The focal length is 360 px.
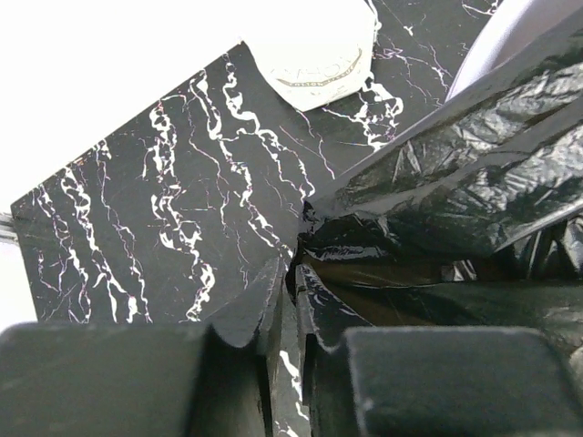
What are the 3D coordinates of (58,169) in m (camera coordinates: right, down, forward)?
(-0.346, -0.077, 0.519)

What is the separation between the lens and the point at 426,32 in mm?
405

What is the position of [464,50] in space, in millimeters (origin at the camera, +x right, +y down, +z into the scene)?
(189, -189, 388)

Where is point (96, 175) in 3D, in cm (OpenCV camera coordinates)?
(-27.7, -6.6, 49.7)

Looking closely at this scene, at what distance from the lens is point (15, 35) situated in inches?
13.60

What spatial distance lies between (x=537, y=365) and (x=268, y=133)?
0.423m

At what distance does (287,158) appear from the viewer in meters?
0.419

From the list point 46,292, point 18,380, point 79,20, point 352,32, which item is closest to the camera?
point 18,380

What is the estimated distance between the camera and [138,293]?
436 millimetres

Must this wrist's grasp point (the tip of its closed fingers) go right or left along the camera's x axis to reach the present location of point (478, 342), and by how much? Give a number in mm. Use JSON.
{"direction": "right", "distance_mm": 19}

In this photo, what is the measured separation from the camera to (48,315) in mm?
468

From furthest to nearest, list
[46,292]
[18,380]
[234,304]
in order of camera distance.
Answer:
[46,292]
[234,304]
[18,380]

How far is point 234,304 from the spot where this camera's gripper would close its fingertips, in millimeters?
57

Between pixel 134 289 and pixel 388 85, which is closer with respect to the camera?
pixel 388 85

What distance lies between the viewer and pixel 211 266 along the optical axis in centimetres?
41.6

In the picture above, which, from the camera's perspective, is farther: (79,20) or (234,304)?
(79,20)

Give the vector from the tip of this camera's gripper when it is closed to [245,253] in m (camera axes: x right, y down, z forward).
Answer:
(-0.052, 0.017, 0.258)

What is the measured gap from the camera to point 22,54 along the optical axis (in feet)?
1.187

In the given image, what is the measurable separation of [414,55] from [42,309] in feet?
1.874

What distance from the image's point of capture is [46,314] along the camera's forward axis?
0.469 m

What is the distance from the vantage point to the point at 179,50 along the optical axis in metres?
0.446

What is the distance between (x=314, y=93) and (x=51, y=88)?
30.5 cm

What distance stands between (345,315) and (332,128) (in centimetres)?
35.1

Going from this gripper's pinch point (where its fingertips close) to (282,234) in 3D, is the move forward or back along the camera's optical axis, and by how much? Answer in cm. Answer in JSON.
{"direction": "forward", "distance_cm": 25.1}

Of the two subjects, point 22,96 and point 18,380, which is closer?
point 18,380

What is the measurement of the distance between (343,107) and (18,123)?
39.2 centimetres

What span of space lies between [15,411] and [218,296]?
15.24 inches
